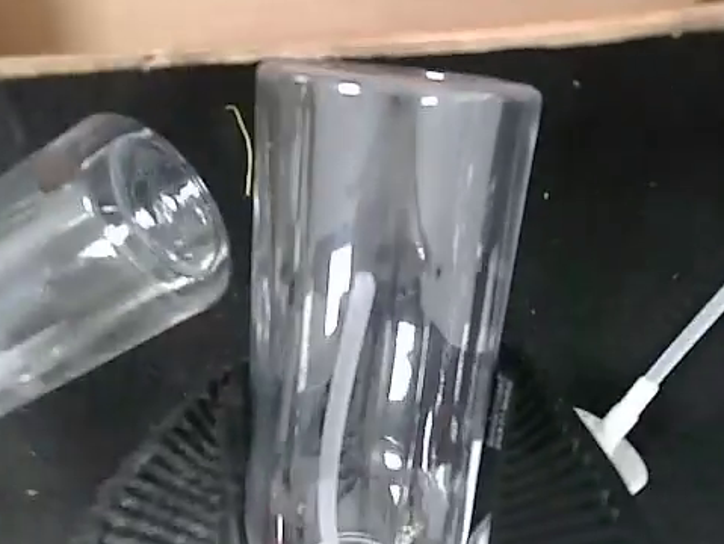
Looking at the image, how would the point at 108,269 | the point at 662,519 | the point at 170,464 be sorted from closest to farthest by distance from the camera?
1. the point at 170,464
2. the point at 108,269
3. the point at 662,519

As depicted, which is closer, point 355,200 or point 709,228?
point 355,200

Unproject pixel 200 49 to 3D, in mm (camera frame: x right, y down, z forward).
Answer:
(-33, -46, 145)

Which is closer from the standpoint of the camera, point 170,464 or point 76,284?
point 170,464

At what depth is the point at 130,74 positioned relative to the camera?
0.502 ft

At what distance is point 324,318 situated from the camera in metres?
0.108

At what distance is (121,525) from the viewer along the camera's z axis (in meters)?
0.088

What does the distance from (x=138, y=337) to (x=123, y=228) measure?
0.083 feet

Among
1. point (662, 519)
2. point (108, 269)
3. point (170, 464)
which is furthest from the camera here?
point (662, 519)

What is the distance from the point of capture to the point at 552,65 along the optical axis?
13.4cm

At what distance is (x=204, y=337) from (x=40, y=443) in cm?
6.2

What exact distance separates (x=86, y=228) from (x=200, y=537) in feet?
0.212

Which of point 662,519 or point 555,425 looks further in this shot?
point 662,519

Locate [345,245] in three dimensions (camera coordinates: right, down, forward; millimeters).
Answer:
(-3, -4, 105)

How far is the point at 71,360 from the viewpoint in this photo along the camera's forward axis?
141 mm

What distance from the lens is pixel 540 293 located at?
147 mm

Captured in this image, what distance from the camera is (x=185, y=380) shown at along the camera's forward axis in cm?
17.4

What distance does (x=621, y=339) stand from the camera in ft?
0.477

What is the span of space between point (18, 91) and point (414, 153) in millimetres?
108

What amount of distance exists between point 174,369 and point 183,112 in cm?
6.3

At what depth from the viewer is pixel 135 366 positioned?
17.6 cm

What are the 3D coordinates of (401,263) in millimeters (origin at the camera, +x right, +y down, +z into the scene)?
(6, -1, 105)

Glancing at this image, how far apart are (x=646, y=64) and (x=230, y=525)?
109 millimetres
